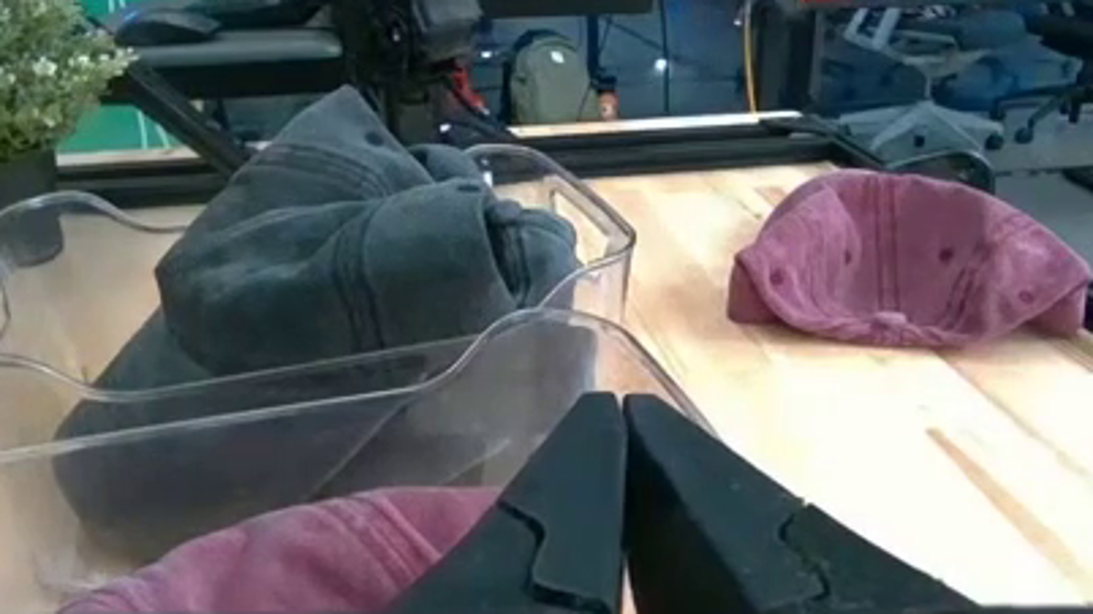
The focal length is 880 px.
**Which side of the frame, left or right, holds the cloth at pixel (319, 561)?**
left

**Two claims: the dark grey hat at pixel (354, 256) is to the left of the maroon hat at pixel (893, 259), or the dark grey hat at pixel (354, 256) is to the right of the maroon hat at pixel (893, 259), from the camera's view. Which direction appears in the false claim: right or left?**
right

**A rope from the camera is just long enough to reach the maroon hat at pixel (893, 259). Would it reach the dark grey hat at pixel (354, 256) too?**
yes

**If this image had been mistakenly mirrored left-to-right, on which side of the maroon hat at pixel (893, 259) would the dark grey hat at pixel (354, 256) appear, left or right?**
right

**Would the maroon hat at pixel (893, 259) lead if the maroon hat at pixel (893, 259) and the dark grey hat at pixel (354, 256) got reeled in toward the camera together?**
no

